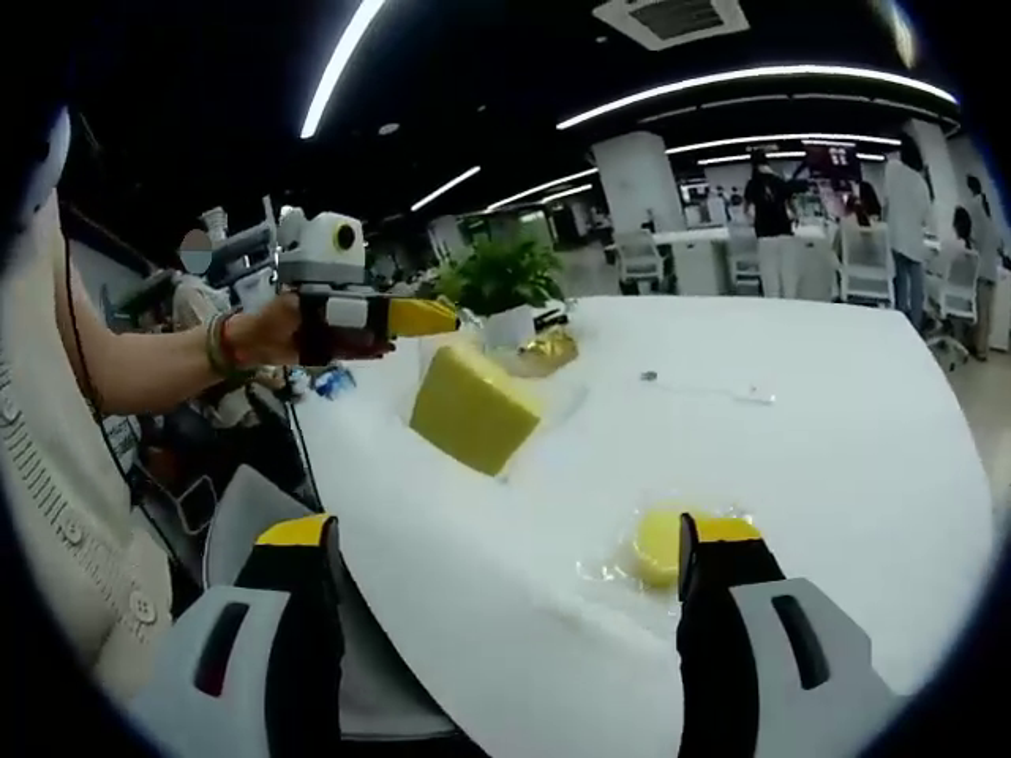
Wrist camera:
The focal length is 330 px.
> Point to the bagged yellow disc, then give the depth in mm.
column 653, row 545, 258 mm
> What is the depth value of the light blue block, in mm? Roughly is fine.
not in frame
